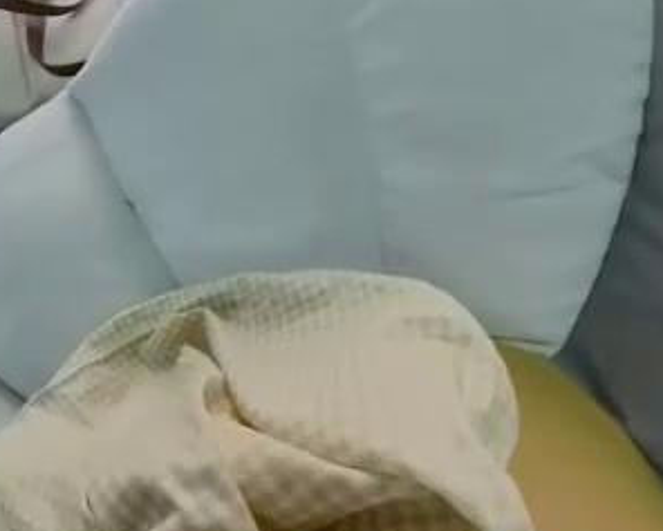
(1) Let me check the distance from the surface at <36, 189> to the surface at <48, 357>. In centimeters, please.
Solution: 14.3cm
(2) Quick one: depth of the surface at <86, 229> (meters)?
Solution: 0.221m
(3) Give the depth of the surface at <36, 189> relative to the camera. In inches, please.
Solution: 8.5in
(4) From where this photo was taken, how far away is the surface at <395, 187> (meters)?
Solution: 0.240m
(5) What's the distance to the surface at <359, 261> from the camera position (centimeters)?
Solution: 25.1cm
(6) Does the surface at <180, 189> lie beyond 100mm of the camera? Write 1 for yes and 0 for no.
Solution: 1
